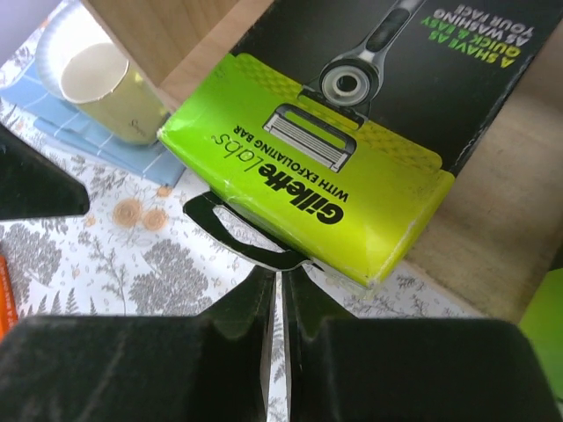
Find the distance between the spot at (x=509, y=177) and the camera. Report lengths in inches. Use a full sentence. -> The camera sees the spot at (x=509, y=177) at a depth of 6.1 in.
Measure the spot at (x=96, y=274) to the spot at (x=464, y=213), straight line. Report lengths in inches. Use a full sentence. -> The vector from the spot at (x=96, y=274) to the spot at (x=464, y=213) has a length of 16.1 in.
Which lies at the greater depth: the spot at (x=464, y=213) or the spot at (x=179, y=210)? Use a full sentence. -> Of the pair the spot at (x=464, y=213) and the spot at (x=179, y=210), the one farther out is the spot at (x=179, y=210).
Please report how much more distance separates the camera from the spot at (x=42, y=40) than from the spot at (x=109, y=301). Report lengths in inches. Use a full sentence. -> The depth gap between the spot at (x=109, y=301) and the farther spot at (x=42, y=40) is 3.9 in.
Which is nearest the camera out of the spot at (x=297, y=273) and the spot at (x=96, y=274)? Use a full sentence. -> Comparing the spot at (x=297, y=273) and the spot at (x=96, y=274), the smaller distance from the camera belongs to the spot at (x=297, y=273).
